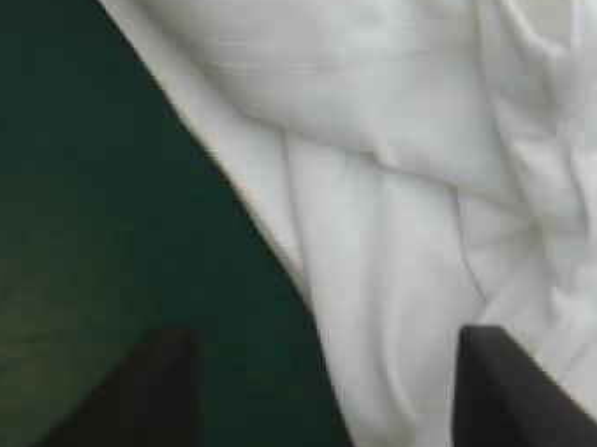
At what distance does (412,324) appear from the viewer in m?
0.209

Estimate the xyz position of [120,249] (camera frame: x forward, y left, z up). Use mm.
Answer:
(220, 44, -6)

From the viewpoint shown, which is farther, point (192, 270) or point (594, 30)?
point (192, 270)

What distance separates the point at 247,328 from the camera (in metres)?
0.221

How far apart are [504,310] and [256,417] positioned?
7.0cm

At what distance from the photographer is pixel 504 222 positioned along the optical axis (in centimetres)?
20.3

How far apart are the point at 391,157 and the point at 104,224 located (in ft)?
0.242

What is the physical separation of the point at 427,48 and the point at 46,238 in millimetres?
105

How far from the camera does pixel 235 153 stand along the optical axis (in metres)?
0.212

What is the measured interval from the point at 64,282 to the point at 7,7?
0.069 metres

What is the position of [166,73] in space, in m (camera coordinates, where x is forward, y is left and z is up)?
(0.211, 0.032, 0.037)

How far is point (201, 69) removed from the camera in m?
0.210

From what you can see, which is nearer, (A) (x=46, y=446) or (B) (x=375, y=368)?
(A) (x=46, y=446)

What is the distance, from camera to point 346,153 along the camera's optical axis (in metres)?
0.209

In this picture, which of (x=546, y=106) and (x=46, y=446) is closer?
(x=46, y=446)

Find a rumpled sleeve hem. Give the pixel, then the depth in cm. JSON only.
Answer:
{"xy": [569, 161], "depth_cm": 17.7}

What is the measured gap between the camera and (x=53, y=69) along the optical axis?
21.5cm

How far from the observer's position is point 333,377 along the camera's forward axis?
0.710 ft
